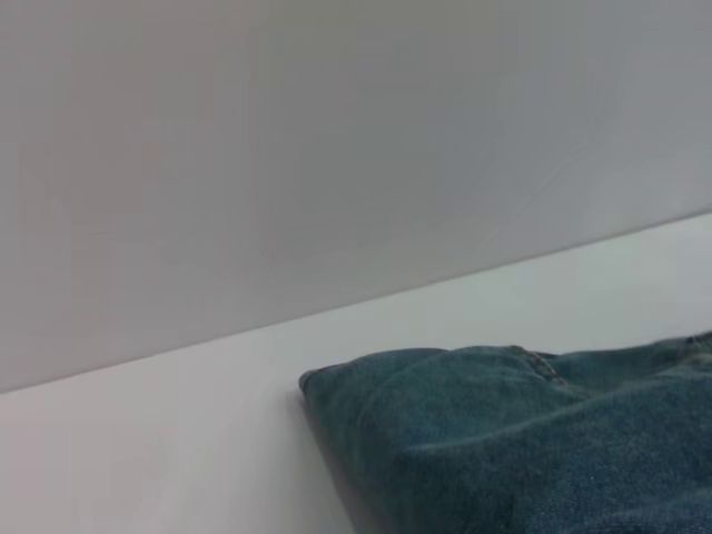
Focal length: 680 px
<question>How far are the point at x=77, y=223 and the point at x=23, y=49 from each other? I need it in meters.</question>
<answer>My estimate is 0.085 meters.</answer>
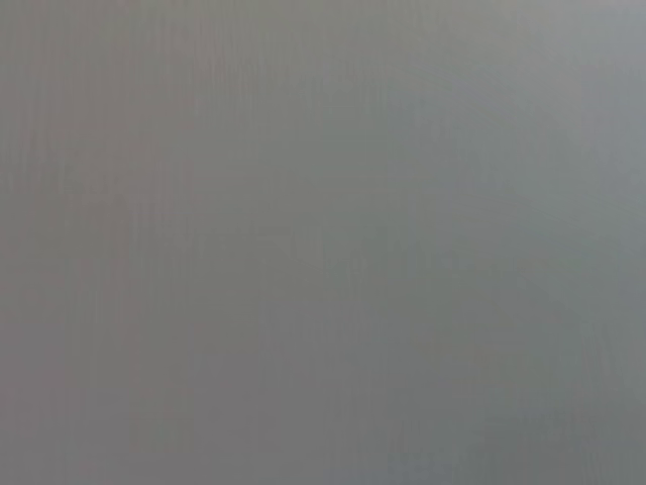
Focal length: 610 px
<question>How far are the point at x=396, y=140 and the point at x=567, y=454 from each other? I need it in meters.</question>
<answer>My estimate is 0.220 meters.</answer>
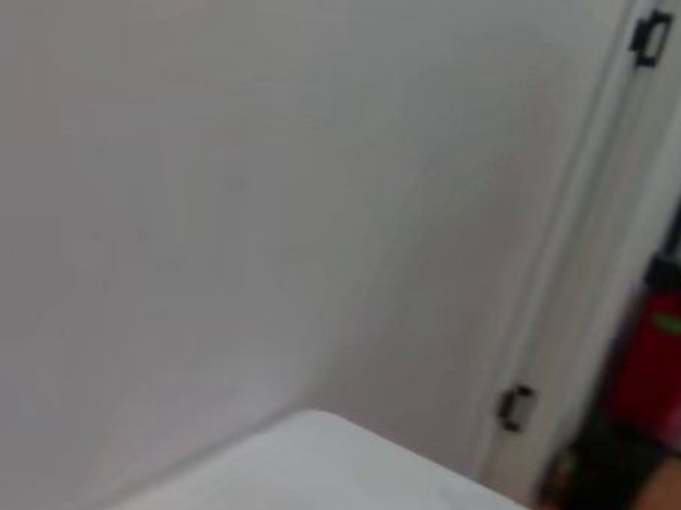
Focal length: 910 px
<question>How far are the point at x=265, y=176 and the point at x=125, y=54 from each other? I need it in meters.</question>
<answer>My estimate is 0.169 meters.</answer>
